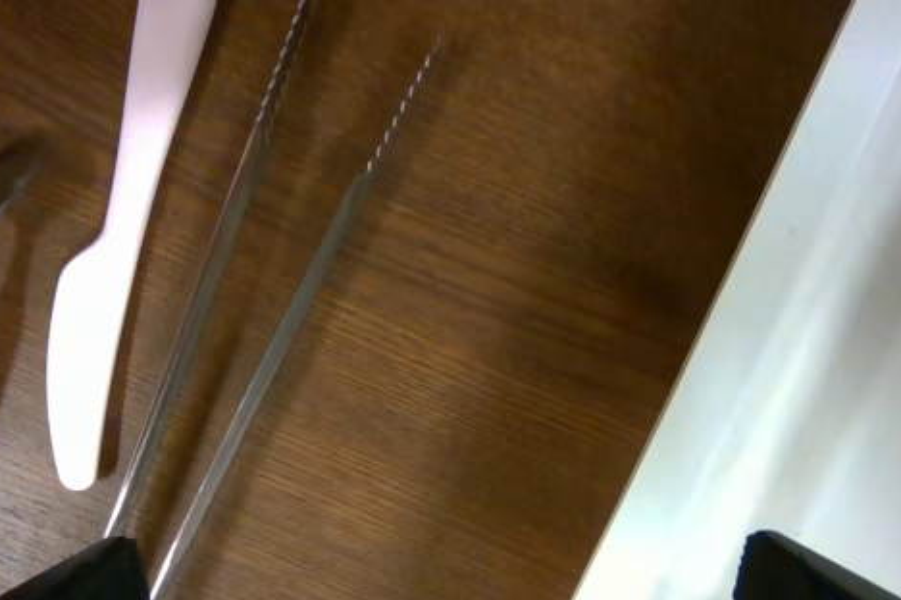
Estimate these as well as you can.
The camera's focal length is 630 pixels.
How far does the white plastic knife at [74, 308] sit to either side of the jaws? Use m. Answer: Left by 0.117 m.
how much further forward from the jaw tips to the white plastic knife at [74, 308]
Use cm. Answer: 11.0 cm.
